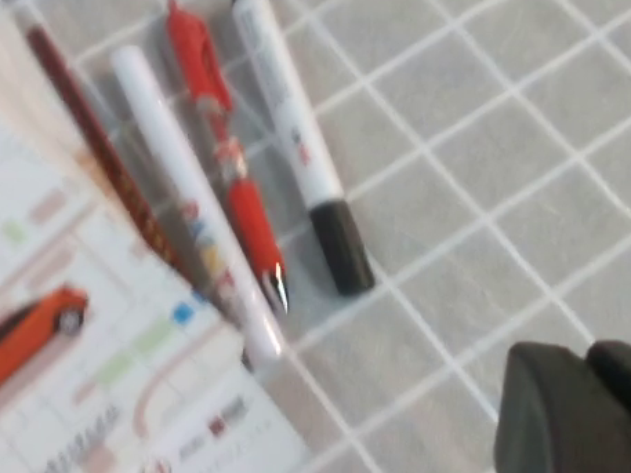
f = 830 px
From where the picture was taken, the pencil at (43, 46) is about 0.35 metres away.
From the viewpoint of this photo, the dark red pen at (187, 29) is 0.35 metres away.
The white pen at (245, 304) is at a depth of 0.30 metres.
